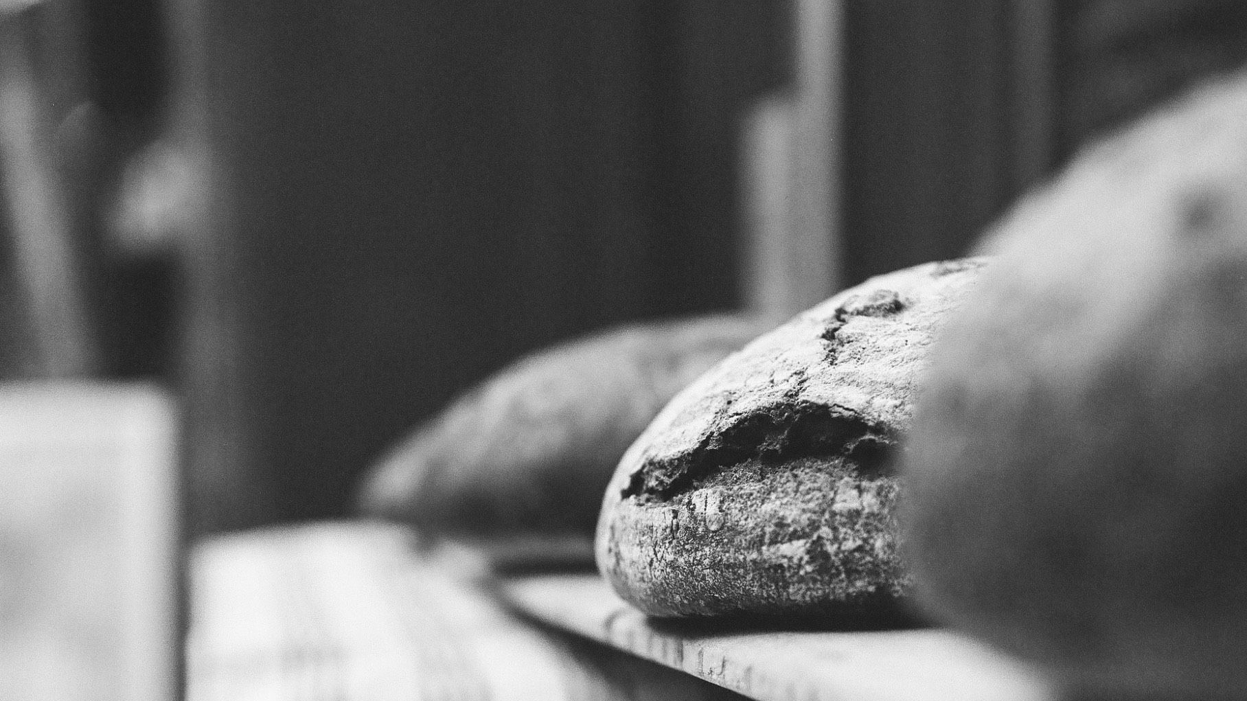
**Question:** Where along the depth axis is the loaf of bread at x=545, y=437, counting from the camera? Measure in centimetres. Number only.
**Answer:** 92.1

